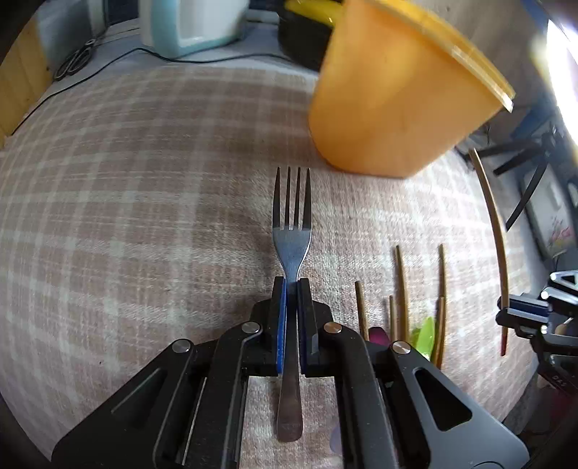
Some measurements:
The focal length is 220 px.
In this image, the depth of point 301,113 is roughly 228 mm.
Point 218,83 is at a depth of 214 mm.
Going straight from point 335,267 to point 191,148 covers 154 mm.
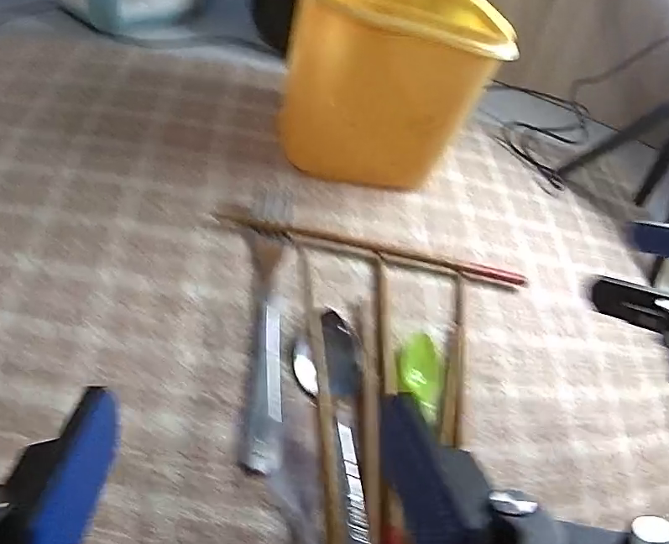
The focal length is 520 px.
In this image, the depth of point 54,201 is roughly 364 mm.
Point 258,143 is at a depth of 526 mm.
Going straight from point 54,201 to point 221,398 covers 209 mm.
